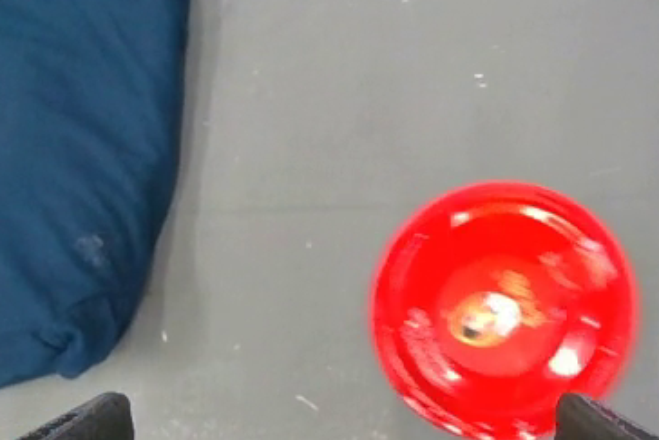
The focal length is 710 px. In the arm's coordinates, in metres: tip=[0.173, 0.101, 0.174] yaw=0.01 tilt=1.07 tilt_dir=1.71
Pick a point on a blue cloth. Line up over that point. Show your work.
Blue cloth: pixel (17, 84)
Going straight down, the gripper lands at: (433, 425)
Error right in the image ≈ -0.188 m
Error up in the image ≈ 0.159 m
Image right, in the arm's axes = (cos(yaw), sin(yaw)) = (cos(0.01), sin(0.01)) = (1.000, 0.010)
Image up, in the arm's axes = (-sin(yaw), cos(yaw)) = (-0.010, 1.000)
Move = error right × image right + error up × image up = -0.188 × (1.000, 0.010) + 0.159 × (-0.010, 1.000) = (-0.190, 0.157) m
Target = tip + move = (0.173, 0.101) + (-0.190, 0.157) = (-0.017, 0.258) m
Length of the move = √((-0.190)² + 0.157²) = 0.246 m
Lined up already (within 0.02 m)? 0.246 ≥ 0.02, so no
